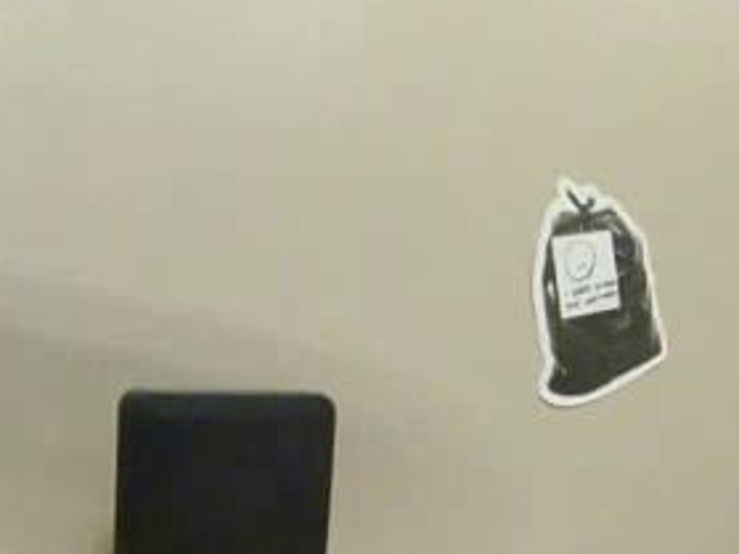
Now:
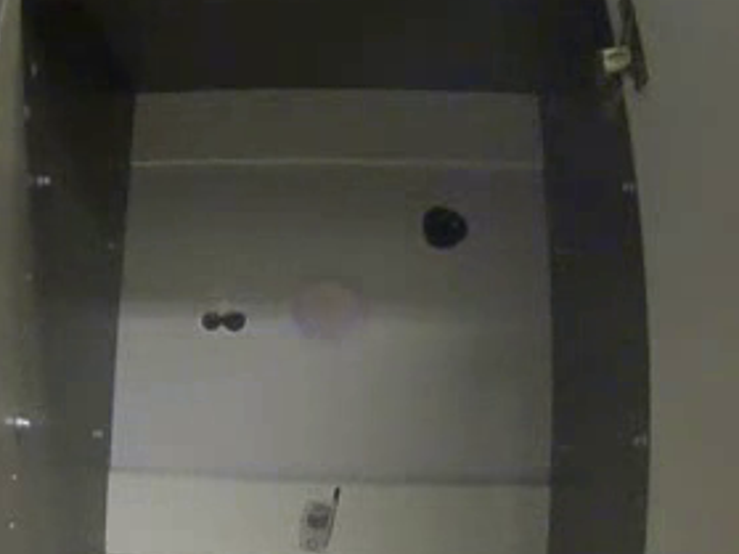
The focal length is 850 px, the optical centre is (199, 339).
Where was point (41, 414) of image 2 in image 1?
hidden
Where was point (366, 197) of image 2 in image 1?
hidden
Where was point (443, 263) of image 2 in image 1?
hidden
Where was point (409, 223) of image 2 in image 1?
hidden
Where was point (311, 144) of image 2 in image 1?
out of view
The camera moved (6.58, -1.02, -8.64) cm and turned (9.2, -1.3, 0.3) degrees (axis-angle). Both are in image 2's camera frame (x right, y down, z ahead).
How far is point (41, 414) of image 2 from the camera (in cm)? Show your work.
In image 1: hidden, so can't triangulate
Depth by eye ~ 49.5 cm
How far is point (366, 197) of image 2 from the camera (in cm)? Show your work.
In image 1: hidden, so can't triangulate
Depth by eye ~ 64.5 cm
